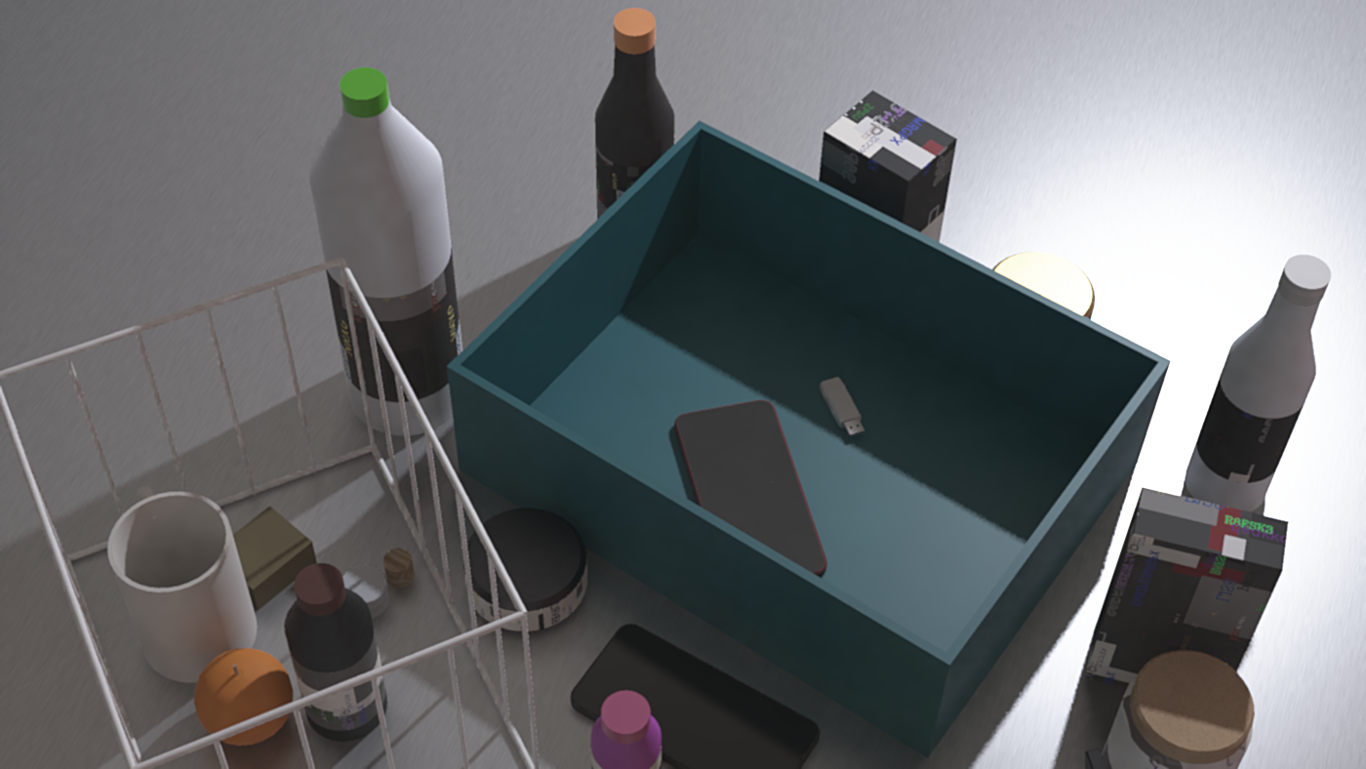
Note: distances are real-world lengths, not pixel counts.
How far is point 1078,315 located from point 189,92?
2.581 feet

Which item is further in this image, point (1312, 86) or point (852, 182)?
point (1312, 86)

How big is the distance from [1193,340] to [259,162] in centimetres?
76.9

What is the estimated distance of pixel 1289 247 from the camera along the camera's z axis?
5.306 feet

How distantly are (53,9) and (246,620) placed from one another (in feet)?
2.301

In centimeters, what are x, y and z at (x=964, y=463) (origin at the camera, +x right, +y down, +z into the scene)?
(20.7, 5.8, 147.3)

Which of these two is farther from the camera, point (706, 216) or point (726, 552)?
point (706, 216)

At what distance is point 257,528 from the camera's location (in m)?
1.397

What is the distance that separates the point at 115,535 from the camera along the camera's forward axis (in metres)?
1.290

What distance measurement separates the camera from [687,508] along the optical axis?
1300 mm

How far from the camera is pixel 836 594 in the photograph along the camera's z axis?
1261 millimetres

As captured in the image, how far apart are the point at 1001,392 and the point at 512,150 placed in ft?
1.513

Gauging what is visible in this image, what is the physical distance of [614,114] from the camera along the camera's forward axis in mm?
1475

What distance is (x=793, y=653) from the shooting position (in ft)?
4.398

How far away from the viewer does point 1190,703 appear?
122.9 centimetres

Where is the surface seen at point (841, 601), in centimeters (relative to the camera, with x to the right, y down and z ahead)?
(10.0, 13.6, 125.9)

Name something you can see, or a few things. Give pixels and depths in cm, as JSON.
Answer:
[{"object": "block", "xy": [271, 555], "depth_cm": 138.3}, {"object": "bottle", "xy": [625, 734], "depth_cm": 121.7}]

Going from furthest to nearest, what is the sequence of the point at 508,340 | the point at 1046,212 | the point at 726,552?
the point at 1046,212 > the point at 508,340 > the point at 726,552
